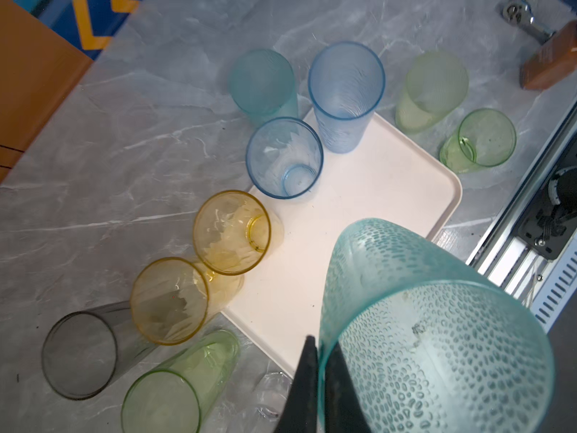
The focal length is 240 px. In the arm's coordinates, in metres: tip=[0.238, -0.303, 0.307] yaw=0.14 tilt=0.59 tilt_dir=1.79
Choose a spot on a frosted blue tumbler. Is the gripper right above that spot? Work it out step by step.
Frosted blue tumbler: at (346, 73)
Spot straight below the gripper: (329, 271)
Gap right in the image ≈ 0.026 m
Gap up in the image ≈ 0.240 m
Image right, in the arm's axes = (cos(yaw), sin(yaw)) = (cos(0.14), sin(0.14)) = (0.990, 0.140)
Image up, in the arm's axes = (-sin(yaw), cos(yaw)) = (-0.140, 0.990)
Move = gap right × image right + gap up × image up = 0.026 × (0.990, 0.140) + 0.240 × (-0.140, 0.990) = (-0.008, 0.241) m
New position = tip + move = (0.238, -0.303) + (-0.008, 0.241) = (0.230, -0.062) m
Distance to move = √((-0.008)² + 0.241²) = 0.241 m
Lined up (within 0.02 m)? 0.241 ≥ 0.02, so no
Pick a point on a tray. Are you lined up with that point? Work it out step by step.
Tray: at (387, 181)
Spot straight below the gripper: (329, 271)
Gap right in the image ≈ 0.094 m
Gap up in the image ≈ 0.133 m
Image right, in the arm's axes = (cos(yaw), sin(yaw)) = (cos(0.14), sin(0.14)) = (0.990, 0.140)
Image up, in the arm's axes = (-sin(yaw), cos(yaw)) = (-0.140, 0.990)
Move = gap right × image right + gap up × image up = 0.094 × (0.990, 0.140) + 0.133 × (-0.140, 0.990) = (0.074, 0.145) m
New position = tip + move = (0.238, -0.303) + (0.074, 0.145) = (0.312, -0.158) m
Distance to move = √(0.074² + 0.145²) = 0.163 m
Lined up (within 0.02 m)? 0.163 ≥ 0.02, so no
